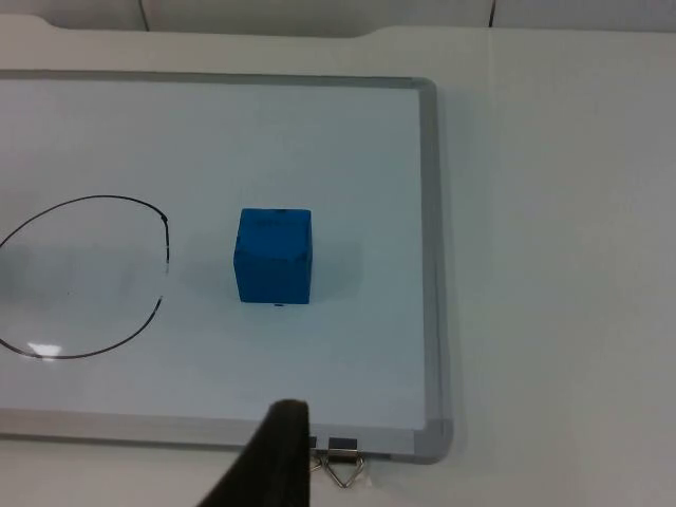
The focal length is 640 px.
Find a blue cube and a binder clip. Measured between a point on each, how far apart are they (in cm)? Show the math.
Blue cube: pixel (274, 256), depth ≈ 42.6 cm
Binder clip: pixel (344, 467), depth ≈ 39.4 cm
Gap in the image plane ≈ 13.8 cm
Depth gap = 42.6 - 39.4 = 3.2 cm
Straight-line distance = sqrt(gap in the image plane^2 + depth gap^2) = sqrt(13.8^2 + 3.2^2) = 14.2 cm
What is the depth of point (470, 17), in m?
0.712
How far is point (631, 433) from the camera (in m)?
0.401
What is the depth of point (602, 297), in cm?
46.8
